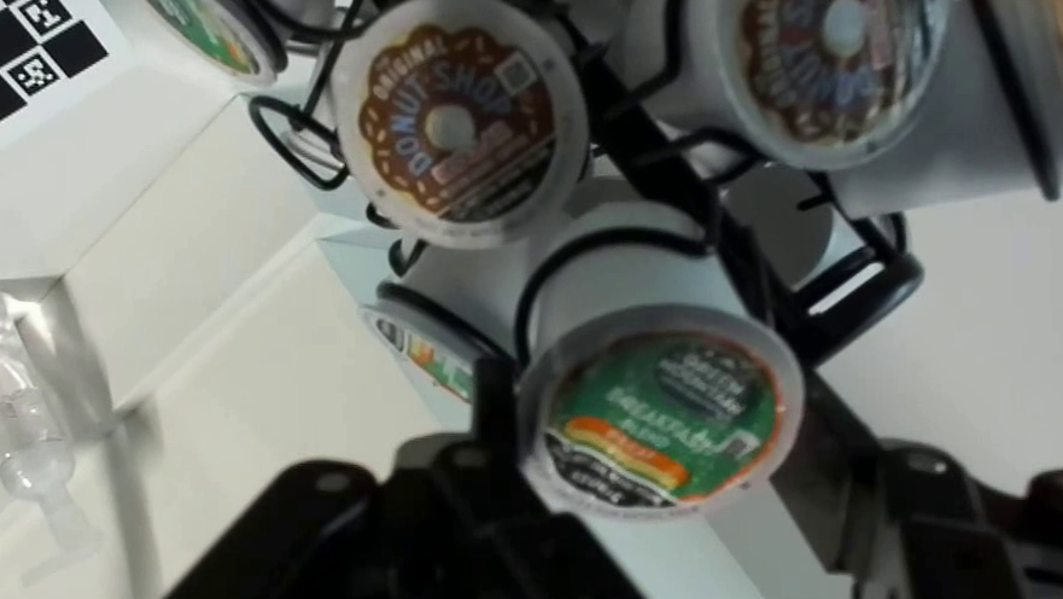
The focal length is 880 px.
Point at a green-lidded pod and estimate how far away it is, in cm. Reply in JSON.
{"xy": [665, 413], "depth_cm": 14.3}
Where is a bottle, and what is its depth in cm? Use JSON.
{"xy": [1, 413], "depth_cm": 55.4}
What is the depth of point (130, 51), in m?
0.383
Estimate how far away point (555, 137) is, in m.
0.168
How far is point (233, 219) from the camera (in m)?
0.572
